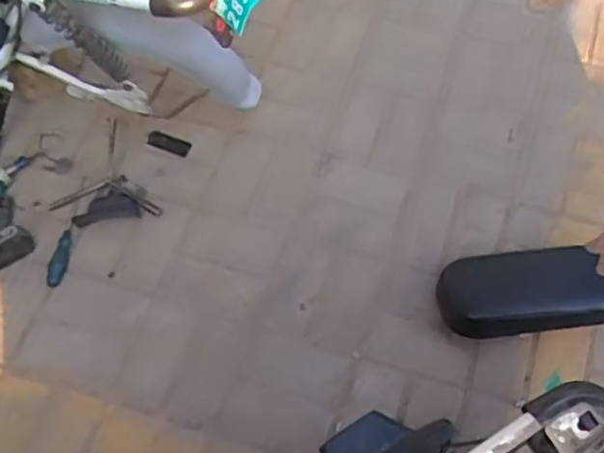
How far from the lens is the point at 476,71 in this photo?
1.339m

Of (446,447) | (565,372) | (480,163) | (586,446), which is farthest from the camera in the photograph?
(480,163)

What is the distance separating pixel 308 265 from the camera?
1.274 metres

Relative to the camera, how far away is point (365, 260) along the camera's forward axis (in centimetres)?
126.6

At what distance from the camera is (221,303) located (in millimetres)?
1242

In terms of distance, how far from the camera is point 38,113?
4.846 ft

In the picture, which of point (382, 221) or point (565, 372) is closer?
point (565, 372)

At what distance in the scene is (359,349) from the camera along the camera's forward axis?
3.943 feet

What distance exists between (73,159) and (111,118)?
0.377 feet

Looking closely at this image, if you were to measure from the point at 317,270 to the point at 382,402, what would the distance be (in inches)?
10.52

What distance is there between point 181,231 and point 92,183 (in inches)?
8.65

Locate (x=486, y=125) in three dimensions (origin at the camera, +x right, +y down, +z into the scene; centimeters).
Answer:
(39.3, -21.6, 141.7)

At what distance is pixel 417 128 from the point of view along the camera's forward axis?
1397mm

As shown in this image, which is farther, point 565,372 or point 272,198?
point 272,198

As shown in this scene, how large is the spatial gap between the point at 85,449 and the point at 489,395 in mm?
693

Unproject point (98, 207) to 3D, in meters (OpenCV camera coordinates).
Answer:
(-0.392, -0.037, 1.332)

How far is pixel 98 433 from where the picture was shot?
1169mm

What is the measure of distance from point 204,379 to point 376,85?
688 mm

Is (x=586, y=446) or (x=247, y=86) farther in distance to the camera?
(x=247, y=86)

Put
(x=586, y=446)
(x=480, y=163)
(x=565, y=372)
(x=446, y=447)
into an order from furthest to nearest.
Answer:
(x=480, y=163)
(x=565, y=372)
(x=446, y=447)
(x=586, y=446)

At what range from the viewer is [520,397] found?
116.0cm

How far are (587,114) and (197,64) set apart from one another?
0.828 meters

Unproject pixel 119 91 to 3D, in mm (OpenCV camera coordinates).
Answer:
(-334, -248, 1263)
